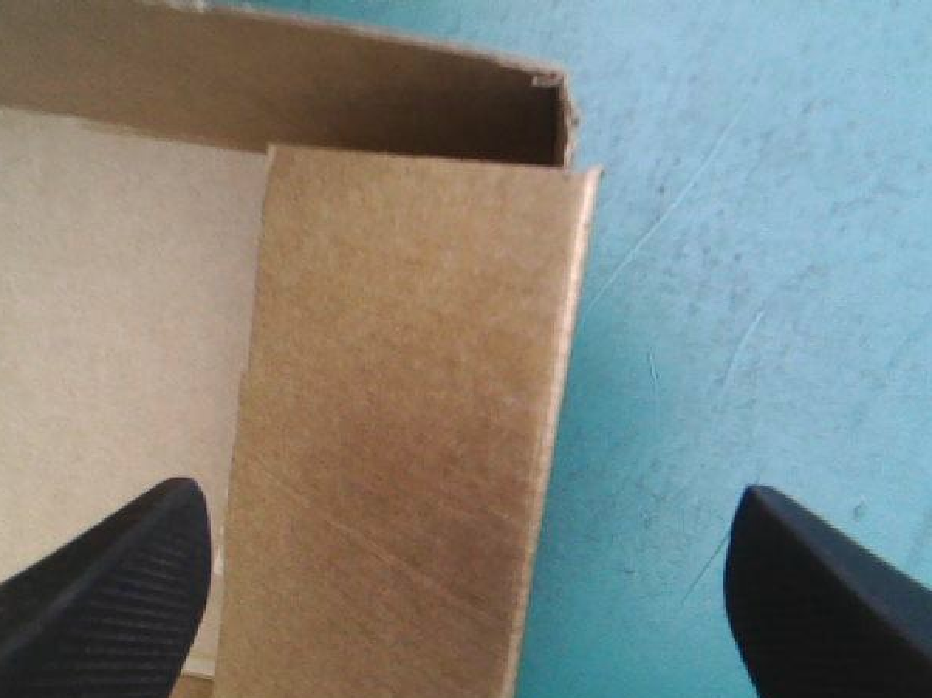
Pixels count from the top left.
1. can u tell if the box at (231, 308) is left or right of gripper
left
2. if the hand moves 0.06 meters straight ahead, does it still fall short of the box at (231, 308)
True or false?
true
